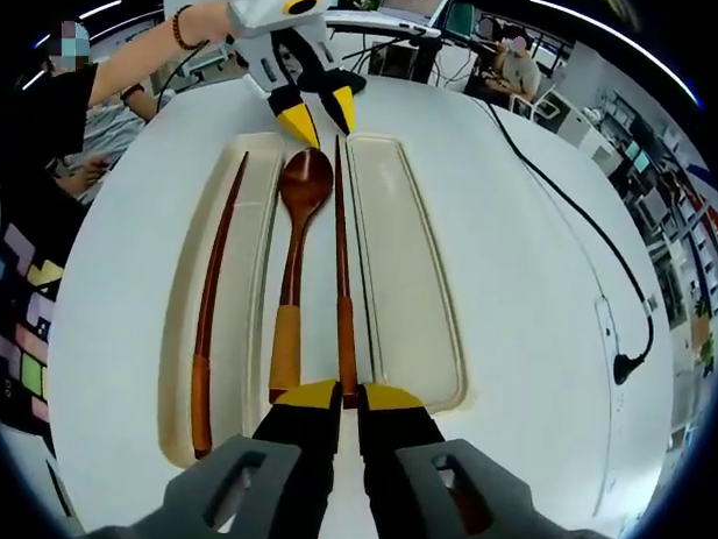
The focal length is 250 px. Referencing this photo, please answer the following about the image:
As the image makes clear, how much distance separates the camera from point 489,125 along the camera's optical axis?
1.036 feet

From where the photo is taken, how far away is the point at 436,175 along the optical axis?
0.214 m

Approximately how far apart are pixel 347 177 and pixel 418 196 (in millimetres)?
61

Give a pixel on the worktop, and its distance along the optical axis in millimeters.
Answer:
(540, 377), 135 millimeters

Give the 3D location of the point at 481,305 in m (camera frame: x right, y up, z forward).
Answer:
(0.086, -0.025, 0.156)

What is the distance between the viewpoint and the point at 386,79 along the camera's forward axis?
34.1 cm

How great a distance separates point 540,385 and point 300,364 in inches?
6.81

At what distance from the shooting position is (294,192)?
162 mm

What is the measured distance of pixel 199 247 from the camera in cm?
14.5

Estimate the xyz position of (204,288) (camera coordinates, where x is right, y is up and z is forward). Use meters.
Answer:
(-0.098, -0.012, 0.132)

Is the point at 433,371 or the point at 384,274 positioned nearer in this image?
the point at 433,371

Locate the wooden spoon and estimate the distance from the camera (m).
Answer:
(293, 261), 0.147 m

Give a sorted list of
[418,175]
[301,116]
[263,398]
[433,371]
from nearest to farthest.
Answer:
[263,398], [433,371], [301,116], [418,175]

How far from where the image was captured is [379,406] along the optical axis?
0.082 m

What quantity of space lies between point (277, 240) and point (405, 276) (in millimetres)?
88

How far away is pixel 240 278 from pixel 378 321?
0.089 metres

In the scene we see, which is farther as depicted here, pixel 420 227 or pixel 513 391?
pixel 420 227

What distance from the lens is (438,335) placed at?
14.1cm

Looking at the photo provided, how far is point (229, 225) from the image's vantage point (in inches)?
6.17
